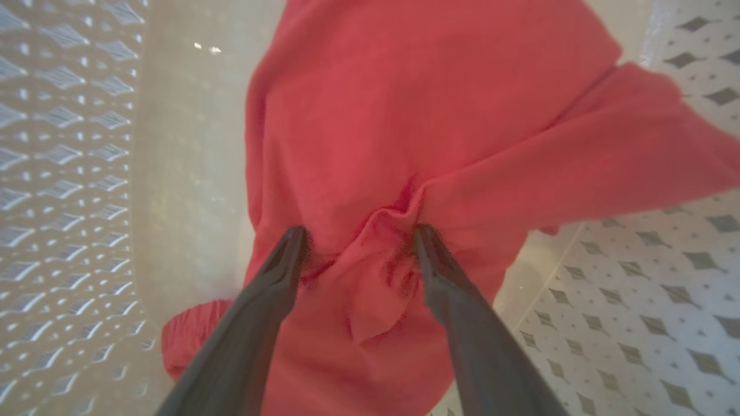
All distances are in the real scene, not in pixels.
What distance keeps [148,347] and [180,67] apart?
0.414 ft

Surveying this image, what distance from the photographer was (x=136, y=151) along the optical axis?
101 millimetres

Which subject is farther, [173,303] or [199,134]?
[173,303]

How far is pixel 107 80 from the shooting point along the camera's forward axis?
0.274 feet

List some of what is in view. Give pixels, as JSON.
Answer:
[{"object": "red garment", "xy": [439, 104]}]

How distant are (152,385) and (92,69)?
5.42 inches

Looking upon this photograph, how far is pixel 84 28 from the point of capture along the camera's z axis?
7.1 cm

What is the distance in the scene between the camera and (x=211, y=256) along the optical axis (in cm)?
12.5

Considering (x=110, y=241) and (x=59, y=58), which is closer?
(x=59, y=58)

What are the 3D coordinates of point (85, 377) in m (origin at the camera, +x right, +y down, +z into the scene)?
(-0.114, 0.072, 0.106)

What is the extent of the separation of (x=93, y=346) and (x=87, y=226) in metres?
0.054

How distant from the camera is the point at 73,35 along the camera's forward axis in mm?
70

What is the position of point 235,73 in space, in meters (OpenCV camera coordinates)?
(-0.050, -0.047, 0.104)

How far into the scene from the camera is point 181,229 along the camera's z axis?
11.9cm

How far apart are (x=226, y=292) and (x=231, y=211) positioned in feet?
0.138

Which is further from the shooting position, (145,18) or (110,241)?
(110,241)

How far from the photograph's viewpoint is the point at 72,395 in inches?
3.97

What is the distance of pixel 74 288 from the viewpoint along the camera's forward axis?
99 mm
